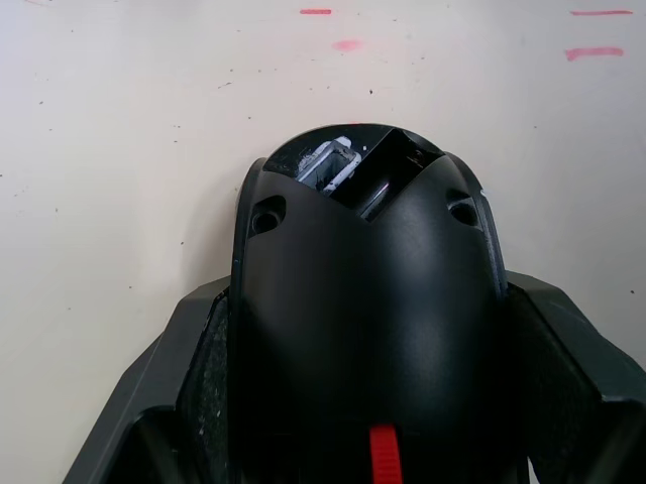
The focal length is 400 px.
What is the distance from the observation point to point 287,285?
0.077 meters

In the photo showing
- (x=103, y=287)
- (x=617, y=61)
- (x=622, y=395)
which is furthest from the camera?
(x=617, y=61)

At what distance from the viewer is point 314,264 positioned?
78 millimetres

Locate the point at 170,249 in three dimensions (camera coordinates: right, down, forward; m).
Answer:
(-0.041, 0.002, 0.105)

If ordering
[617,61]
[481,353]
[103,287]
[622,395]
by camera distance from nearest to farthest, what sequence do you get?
[622,395] → [481,353] → [103,287] → [617,61]

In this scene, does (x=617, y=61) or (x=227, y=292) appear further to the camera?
(x=617, y=61)

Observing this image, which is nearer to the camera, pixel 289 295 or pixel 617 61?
pixel 289 295

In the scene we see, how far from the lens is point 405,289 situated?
7.6cm

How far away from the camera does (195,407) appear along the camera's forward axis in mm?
60

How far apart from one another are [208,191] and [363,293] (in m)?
0.059

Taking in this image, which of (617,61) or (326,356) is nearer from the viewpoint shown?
(326,356)

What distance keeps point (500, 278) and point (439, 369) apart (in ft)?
0.082

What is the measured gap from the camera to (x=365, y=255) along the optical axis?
78 millimetres

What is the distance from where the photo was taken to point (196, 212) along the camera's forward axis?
109 mm

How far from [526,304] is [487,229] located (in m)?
0.019

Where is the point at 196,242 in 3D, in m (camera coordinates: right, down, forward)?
(-0.034, 0.000, 0.106)

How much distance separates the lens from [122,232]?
0.352ft

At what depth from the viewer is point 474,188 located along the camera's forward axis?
0.093 metres

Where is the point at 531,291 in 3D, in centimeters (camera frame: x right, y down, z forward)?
(4.0, 1.0, 7.6)

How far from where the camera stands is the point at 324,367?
2.83 inches

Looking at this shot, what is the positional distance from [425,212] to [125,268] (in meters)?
0.076

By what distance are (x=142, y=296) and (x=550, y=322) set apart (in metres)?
0.090

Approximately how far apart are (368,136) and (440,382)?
0.060 meters
